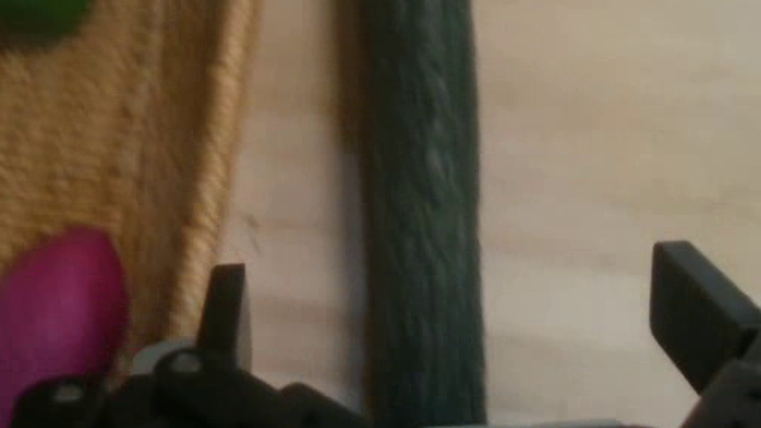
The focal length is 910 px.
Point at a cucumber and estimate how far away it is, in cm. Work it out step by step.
Location: (420, 108)
Edges: (365, 125), (478, 119)
Size in pixels = sqrt((478 - 365)^2 + (125 - 119)^2) = 113 px
Actual size: about 3.7 cm
Distance from the camera = focal length * actual size / size in pixels = 910 * 3.7 / 113 = 29.8 cm
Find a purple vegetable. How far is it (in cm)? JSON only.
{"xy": [52, 319], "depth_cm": 26.0}
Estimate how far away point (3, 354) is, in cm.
25.6
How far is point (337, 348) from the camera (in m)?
0.299
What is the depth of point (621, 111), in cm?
31.2
